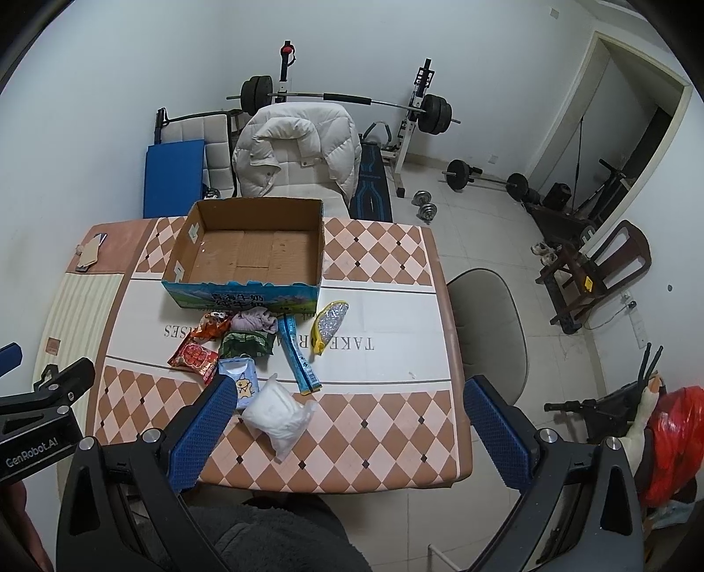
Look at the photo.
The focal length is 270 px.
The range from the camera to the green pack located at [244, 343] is 18 in.
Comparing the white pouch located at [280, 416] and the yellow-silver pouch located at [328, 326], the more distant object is the yellow-silver pouch.
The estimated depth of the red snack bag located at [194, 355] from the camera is 18 in.
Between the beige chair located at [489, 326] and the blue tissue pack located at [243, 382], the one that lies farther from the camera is the beige chair.
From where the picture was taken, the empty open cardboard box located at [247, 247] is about 25 in away.
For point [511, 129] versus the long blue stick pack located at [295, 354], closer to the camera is the long blue stick pack located at [295, 354].
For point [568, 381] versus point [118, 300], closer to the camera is point [118, 300].
